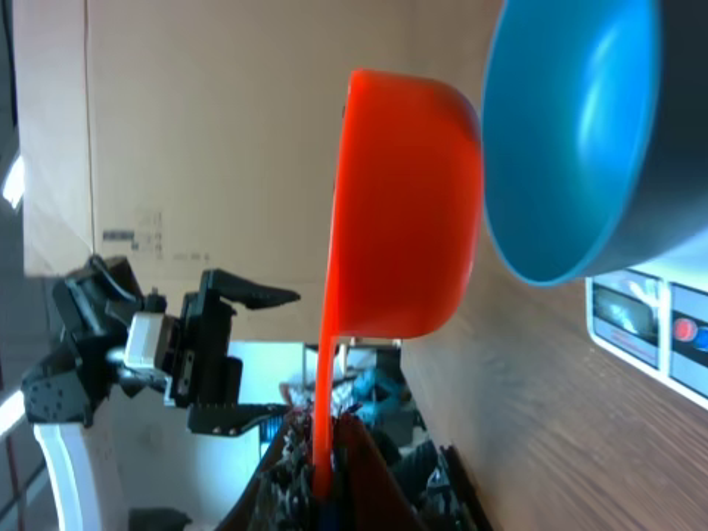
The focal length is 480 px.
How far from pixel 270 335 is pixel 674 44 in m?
0.97

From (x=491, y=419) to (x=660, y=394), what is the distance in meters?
0.29

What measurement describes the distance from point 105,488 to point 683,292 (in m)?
0.55

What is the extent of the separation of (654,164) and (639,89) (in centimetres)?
13.0

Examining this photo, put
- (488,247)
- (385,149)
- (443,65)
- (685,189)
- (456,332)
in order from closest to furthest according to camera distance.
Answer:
(385,149) → (685,189) → (488,247) → (456,332) → (443,65)

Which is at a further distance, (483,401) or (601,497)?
(483,401)

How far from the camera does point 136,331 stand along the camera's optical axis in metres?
0.36

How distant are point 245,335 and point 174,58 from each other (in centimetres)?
57.4

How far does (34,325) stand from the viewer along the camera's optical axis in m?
3.15

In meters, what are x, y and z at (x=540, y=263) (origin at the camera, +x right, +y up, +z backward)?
(0.101, 0.001, -0.264)

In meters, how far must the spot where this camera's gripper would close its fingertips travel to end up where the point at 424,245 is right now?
0.04

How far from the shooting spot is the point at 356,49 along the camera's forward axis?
92.4 cm

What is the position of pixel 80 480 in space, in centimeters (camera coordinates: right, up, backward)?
(-28.3, -22.2, -48.1)

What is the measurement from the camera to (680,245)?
0.23m

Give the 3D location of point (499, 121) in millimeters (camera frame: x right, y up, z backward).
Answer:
(94, 94, -315)

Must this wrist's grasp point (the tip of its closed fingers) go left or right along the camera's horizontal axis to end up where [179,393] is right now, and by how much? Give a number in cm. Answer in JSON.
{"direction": "left", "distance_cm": 14.4}

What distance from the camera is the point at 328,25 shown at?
2.955 ft

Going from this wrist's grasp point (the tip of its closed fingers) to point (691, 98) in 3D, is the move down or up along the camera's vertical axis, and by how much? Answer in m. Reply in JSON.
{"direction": "up", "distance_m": 0.090}

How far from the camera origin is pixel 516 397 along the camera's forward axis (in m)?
0.50

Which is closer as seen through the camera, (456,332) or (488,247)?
(488,247)

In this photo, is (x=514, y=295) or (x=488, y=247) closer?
(x=514, y=295)

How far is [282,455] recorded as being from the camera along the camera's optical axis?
3.01 inches

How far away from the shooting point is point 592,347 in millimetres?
375

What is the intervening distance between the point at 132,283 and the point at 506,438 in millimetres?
419

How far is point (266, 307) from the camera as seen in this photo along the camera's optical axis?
0.46m

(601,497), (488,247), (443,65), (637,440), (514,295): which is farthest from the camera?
(443,65)

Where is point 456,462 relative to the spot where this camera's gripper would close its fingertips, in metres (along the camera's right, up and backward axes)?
(0.150, -0.247, -0.595)
